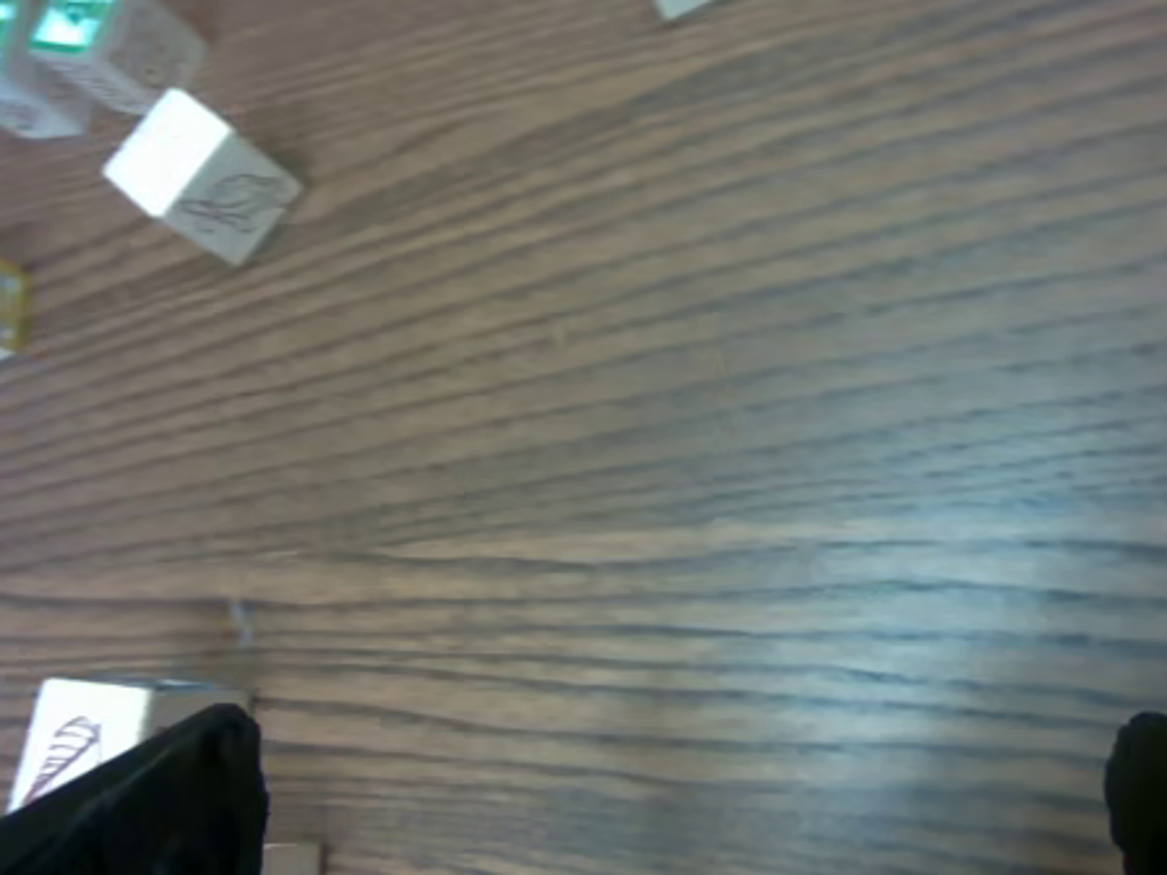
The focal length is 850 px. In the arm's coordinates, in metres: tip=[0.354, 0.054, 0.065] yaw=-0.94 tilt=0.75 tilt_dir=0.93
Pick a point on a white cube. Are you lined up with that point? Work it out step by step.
White cube: at (97, 720)
Spot straight below the gripper: (808, 728)
Gap right in the picture: about -0.147 m
Gap up in the picture: about -0.001 m
Picture right, in the arm's axes = (cos(yaw), sin(yaw)) = (cos(-0.94), sin(-0.94)) = (0.590, -0.808)
Picture up, in the arm's axes = (-sin(yaw), cos(yaw)) = (0.808, 0.590)
Move = gap right * picture right + gap up * picture up = -0.147 * (0.590, -0.808) + (-0.001) * (0.808, 0.590) = (-0.088, 0.118) m
New position = tip + move = (0.354, 0.054) + (-0.088, 0.118) = (0.266, 0.172) m
Distance to move = sqrt((-0.088)^2 + 0.118^2) = 0.147 m
Lined up (within 0.02 m)? 0.147 >= 0.02, so no
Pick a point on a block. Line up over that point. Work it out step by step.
Block: at (196, 175)
Spot straight below the gripper: (808, 728)
Gap right in the picture: about -0.153 m
Gap up in the picture: about 0.134 m
Picture right, in the arm's axes = (cos(yaw), sin(yaw)) = (cos(-0.94), sin(-0.94)) = (0.590, -0.808)
Picture up, in the arm's axes = (-sin(yaw), cos(yaw)) = (0.808, 0.590)
Move = gap right * picture right + gap up * picture up = -0.153 * (0.590, -0.808) + 0.134 * (0.808, 0.590) = (0.018, 0.203) m
New position = tip + move = (0.354, 0.054) + (0.018, 0.203) = (0.372, 0.257) m
Distance to move = sqrt(0.018^2 + 0.203^2) = 0.204 m
Lined up to begin with (within 0.02 m)? 0.204 >= 0.02, so no
